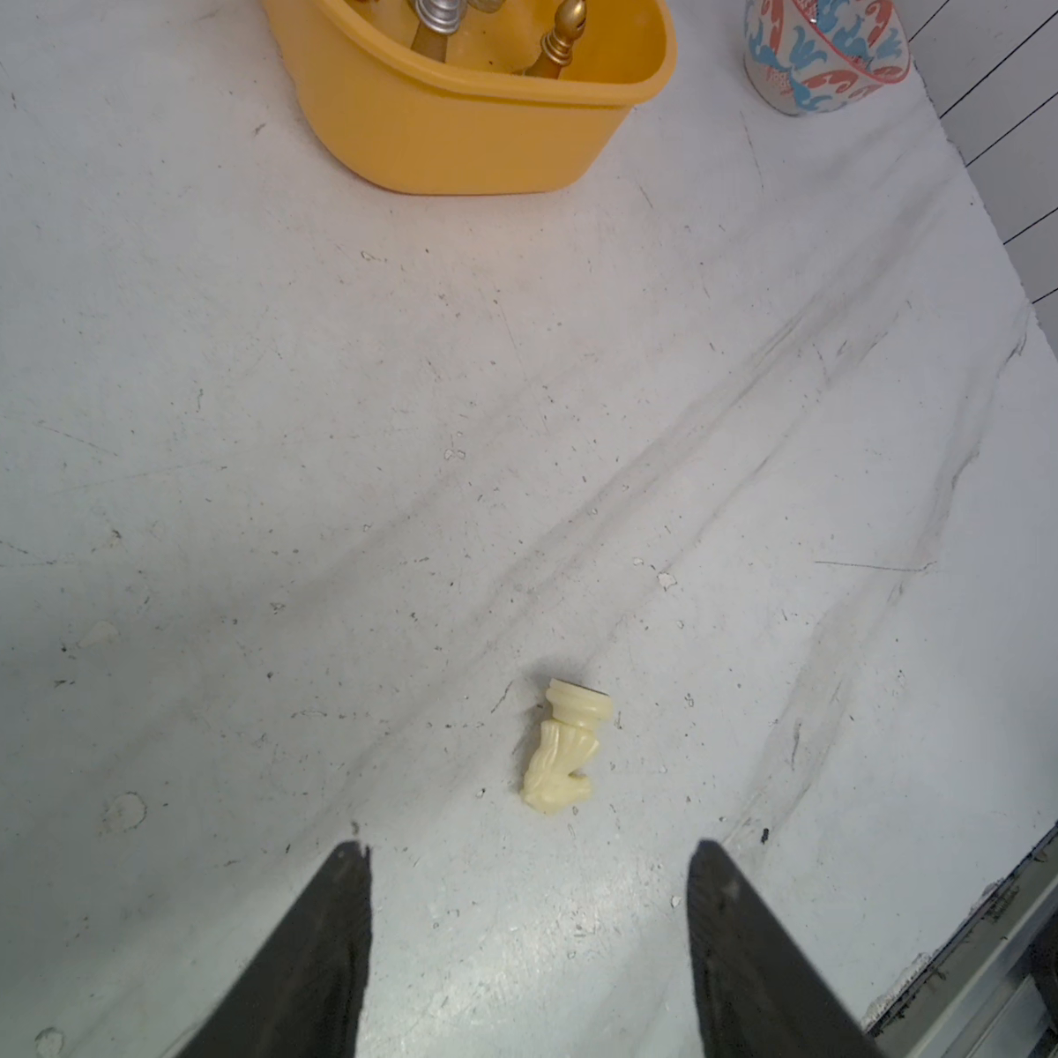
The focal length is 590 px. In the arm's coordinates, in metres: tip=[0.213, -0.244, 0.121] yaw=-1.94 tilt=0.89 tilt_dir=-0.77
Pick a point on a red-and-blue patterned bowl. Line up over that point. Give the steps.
Red-and-blue patterned bowl: at (823, 55)
Where the gripper would land: (367, 811)
Error right in the image ≈ 0.224 m
Error up in the image ≈ 0.375 m
Image right, in the arm's axes = (cos(yaw), sin(yaw)) = (cos(-1.94), sin(-1.94)) = (-0.361, -0.933)
Image up, in the arm's axes = (-sin(yaw), cos(yaw)) = (0.933, -0.361)
Move = error right × image right + error up × image up = 0.224 × (-0.361, -0.933) + 0.375 × (0.933, -0.361) = (0.269, -0.344) m
New position = tip + move = (0.213, -0.244) + (0.269, -0.344) = (0.482, -0.588) m
Length of the move = √(0.269² + (-0.344)²) = 0.437 m
Already lined up (within 0.02 m)? 0.437 ≥ 0.02, so no
